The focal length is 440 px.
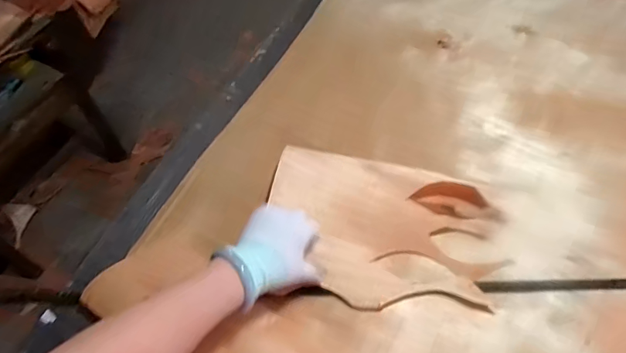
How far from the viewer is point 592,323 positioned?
0.590 metres

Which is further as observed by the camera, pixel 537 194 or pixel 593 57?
pixel 593 57

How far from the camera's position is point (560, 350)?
1.872ft

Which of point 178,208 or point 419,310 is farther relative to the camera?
point 178,208

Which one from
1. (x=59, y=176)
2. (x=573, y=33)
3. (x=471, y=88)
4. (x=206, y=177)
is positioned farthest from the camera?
(x=59, y=176)

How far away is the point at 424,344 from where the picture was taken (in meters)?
0.591

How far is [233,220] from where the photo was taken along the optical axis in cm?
72.5

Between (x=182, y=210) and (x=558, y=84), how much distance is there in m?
0.735

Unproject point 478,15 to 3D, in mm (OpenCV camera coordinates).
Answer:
(365, -353, 960)

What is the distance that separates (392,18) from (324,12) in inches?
5.80

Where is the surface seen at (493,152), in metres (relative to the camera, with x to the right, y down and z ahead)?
(0.317, -0.041, 0.766)

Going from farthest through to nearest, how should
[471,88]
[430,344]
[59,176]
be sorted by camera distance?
[59,176]
[471,88]
[430,344]

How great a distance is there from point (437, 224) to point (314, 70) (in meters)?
0.366

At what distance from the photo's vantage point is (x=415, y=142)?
790mm

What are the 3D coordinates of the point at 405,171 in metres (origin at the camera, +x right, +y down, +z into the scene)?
(0.150, -0.008, 0.708)

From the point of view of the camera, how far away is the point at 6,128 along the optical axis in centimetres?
125.3

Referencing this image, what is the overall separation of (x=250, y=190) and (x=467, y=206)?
1.172 feet

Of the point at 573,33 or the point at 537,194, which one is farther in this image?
the point at 573,33

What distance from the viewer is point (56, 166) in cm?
179.8

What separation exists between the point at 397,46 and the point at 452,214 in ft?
1.297

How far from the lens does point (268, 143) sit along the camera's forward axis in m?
0.758

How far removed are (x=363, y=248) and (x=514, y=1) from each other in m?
0.713

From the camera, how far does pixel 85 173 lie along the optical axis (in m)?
1.767
